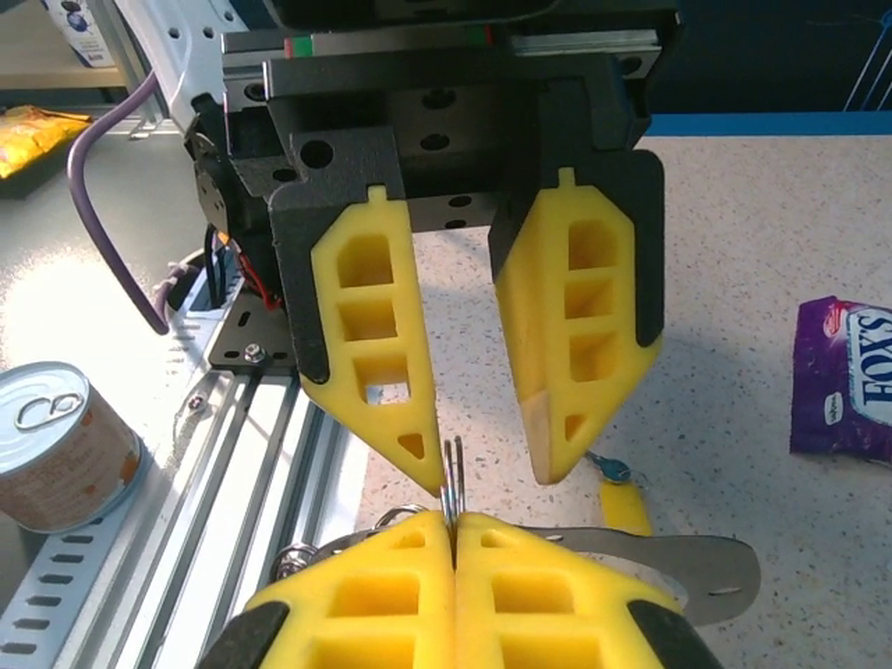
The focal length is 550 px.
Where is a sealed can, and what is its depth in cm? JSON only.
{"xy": [57, 446], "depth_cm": 27.1}
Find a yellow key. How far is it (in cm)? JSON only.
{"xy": [623, 505], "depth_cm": 29.8}
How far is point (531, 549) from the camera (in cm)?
7.6
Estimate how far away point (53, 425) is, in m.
0.279
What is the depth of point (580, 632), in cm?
5.8
